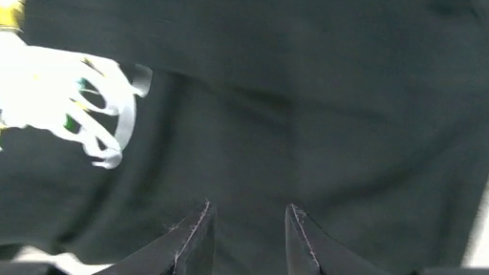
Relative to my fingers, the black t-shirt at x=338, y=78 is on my right.
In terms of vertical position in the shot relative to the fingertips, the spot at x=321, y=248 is further down.
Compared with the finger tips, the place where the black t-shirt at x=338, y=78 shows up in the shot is higher.
